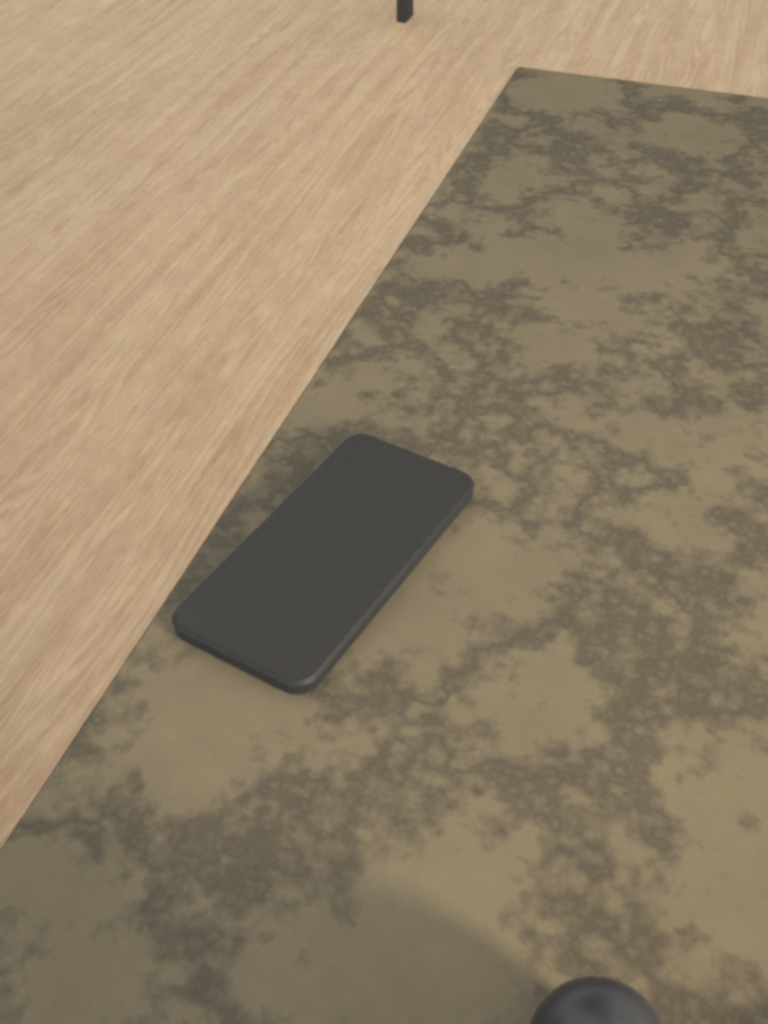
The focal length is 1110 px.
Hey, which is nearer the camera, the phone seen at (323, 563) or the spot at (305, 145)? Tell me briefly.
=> That's the phone seen at (323, 563).
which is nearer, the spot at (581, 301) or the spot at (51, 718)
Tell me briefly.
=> The spot at (581, 301) is closer to the camera.
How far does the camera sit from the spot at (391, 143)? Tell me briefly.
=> Estimated at 2.79 m.
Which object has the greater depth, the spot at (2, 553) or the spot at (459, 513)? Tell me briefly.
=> the spot at (2, 553)
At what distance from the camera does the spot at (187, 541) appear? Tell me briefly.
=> Somewhere near 1.76 m.
